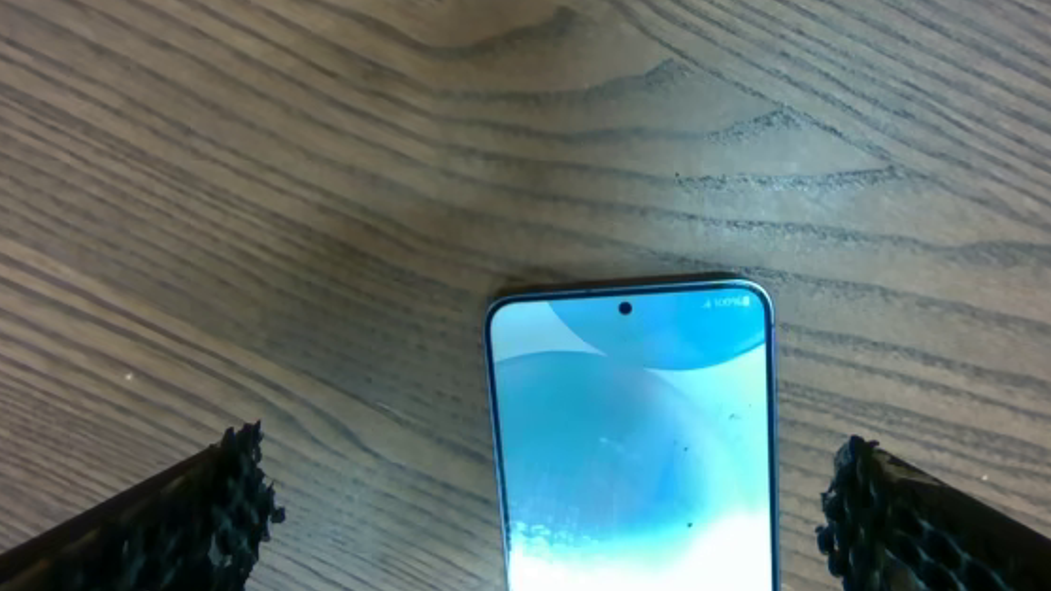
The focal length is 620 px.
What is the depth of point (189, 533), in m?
0.080
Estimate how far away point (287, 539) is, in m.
0.183
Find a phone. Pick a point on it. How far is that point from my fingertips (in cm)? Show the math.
Where the fingertips would meet: at (548, 478), depth ≈ 9.5 cm
Phone: at (631, 363), depth ≈ 16.4 cm
Forward = object depth - fingertip depth = 16.4 - 9.5 = 6.9 cm
Right of the fingertips ≈ 2.1 cm
Down from the fingertips ≈ -0.6 cm
Straight-line distance = √(forward² + right² + down²) = √(6.9² + 2.1² + (-0.6)²) = 7.2 cm
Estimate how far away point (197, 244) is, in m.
0.171
